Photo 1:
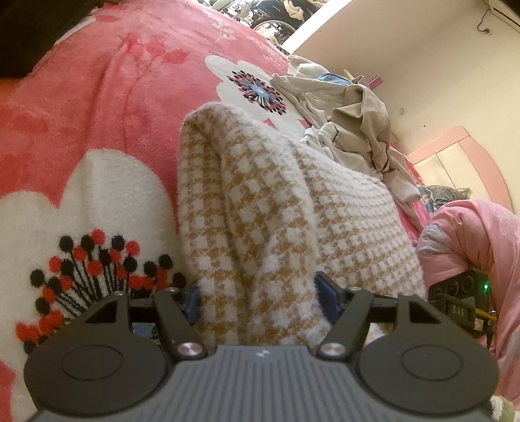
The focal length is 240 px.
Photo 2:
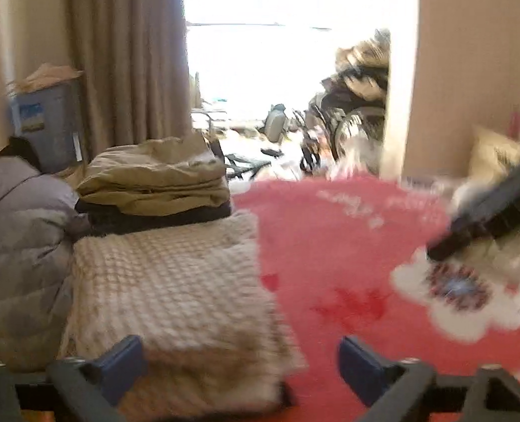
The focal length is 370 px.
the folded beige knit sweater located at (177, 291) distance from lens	333 mm.
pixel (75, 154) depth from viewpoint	1516 mm.
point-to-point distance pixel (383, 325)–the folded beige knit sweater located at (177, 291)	265 mm.
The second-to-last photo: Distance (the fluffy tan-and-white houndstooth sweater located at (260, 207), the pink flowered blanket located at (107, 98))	186 mm.
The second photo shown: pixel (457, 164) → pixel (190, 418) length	2001 mm.
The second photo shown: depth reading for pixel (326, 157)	2456 mm.
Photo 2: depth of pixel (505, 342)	391 mm.
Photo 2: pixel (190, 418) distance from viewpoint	302 mm.
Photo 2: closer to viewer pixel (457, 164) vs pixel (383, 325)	Pixel (383, 325).
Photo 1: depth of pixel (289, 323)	97 mm.
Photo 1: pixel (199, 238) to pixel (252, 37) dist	680 mm.
